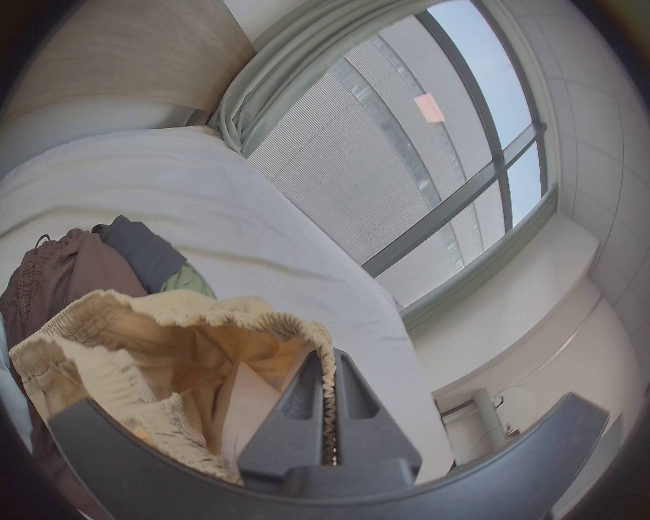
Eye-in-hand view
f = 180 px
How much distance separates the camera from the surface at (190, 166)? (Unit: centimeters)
That's 43.6 cm.
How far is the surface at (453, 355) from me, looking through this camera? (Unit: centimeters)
I'd say 147.9 cm.
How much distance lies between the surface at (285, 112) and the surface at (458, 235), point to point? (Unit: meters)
Around 1.683 m.
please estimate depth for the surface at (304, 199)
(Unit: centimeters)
Maybe 118.1 cm.
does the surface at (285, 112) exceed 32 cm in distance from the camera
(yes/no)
Yes
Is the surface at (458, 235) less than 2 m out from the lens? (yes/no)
Yes
